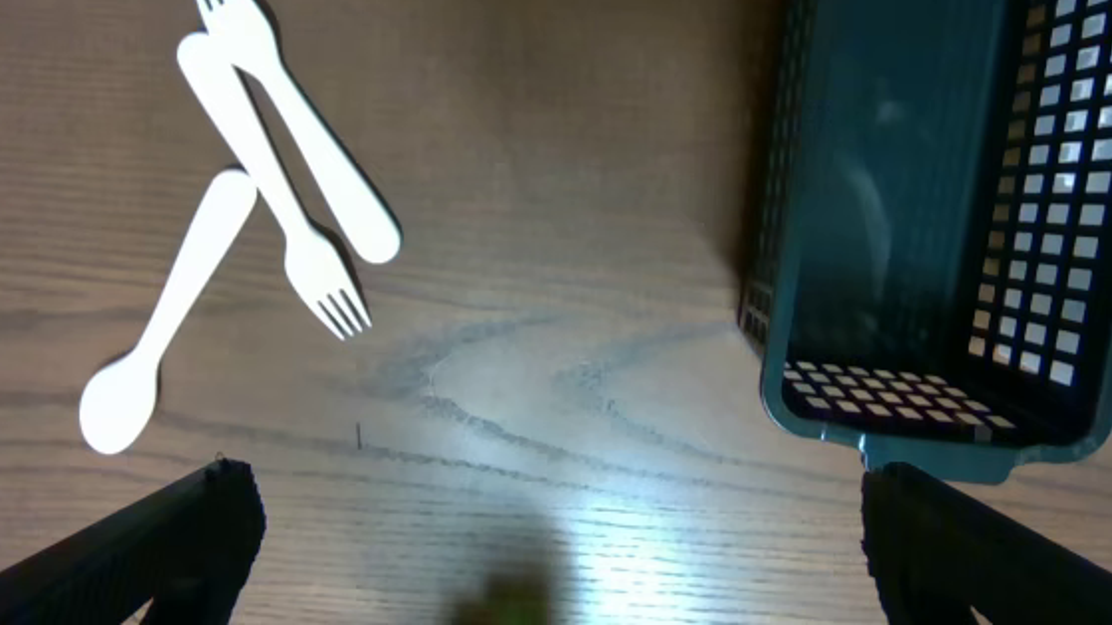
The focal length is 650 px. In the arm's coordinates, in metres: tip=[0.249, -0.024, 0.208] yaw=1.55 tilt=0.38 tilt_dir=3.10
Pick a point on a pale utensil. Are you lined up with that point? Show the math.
Pale utensil: pixel (120, 395)
Spot straight below the gripper: (546, 302)
Error right in the picture ~ -0.214 m
Error up in the picture ~ -0.048 m
Picture right, in the arm's axes = (cos(yaw), sin(yaw)) = (cos(1.55), sin(1.55)) = (0.021, 1.000)
Picture up, in the arm's axes = (-sin(yaw), cos(yaw)) = (-1.000, 0.021)
Move = error right * picture right + error up * picture up = -0.214 * (0.021, 1.000) + (-0.048) * (-1.000, 0.021) = (0.044, -0.215) m
Target = tip + move = (0.249, -0.024) + (0.044, -0.215) = (0.293, -0.239) m
Distance to move = sqrt(0.044**2 + (-0.215)**2) = 0.219 m
Lined up (within 0.02 m)? 0.219 >= 0.02, so no
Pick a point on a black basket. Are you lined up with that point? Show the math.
Black basket: pixel (981, 56)
Spot straight below the gripper: (546, 302)
Error right in the picture ~ 0.204 m
Error up in the picture ~ 0.119 m
Picture right, in the arm's axes = (cos(yaw), sin(yaw)) = (cos(1.55), sin(1.55)) = (0.021, 1.000)
Picture up, in the arm's axes = (-sin(yaw), cos(yaw)) = (-1.000, 0.021)
Move = error right * picture right + error up * picture up = 0.204 * (0.021, 1.000) + 0.119 * (-1.000, 0.021) = (-0.115, 0.206) m
Target = tip + move = (0.249, -0.024) + (-0.115, 0.206) = (0.134, 0.182) m
Distance to move = sqrt((-0.115)**2 + 0.206**2) = 0.236 m
Lined up (within 0.02 m)? 0.236 >= 0.02, so no
